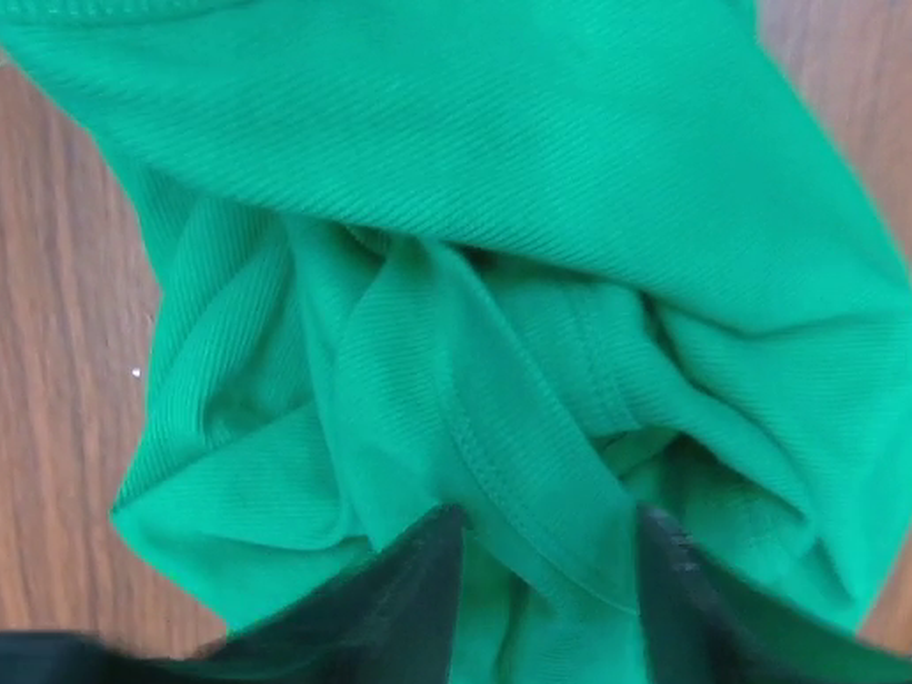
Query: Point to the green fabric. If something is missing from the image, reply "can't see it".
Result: (520,460)
